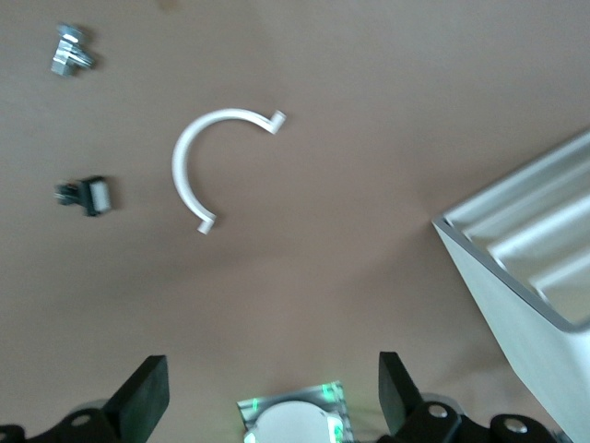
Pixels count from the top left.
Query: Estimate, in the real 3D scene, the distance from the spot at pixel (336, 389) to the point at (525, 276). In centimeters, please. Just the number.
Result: 40.9
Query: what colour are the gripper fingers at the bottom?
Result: black
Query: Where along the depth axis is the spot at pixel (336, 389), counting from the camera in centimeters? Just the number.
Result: 64.7
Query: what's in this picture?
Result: a robot gripper's view of a plain brownish surface with a curved white piece, a shiny metal fitting, a small dark part and a pale ridged container on it.
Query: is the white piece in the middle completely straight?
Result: no, it's curved
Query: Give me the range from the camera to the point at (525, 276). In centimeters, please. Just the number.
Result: 36.2
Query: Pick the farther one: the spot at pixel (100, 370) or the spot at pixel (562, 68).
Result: spot at pixel (100, 370)
